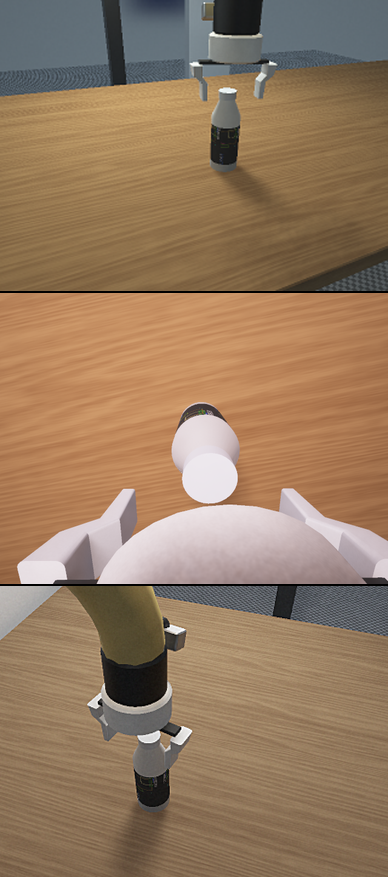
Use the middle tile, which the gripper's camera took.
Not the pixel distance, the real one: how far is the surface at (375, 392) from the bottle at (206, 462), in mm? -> 250 millimeters
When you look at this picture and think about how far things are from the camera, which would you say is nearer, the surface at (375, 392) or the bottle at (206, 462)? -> The bottle at (206, 462)
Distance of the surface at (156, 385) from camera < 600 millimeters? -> Yep
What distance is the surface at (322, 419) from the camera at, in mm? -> 254 millimeters
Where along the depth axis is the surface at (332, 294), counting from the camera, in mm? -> 218 millimeters
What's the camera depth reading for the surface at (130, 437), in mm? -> 260 millimeters
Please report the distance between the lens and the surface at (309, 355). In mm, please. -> 234 millimeters
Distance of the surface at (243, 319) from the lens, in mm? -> 224 millimeters
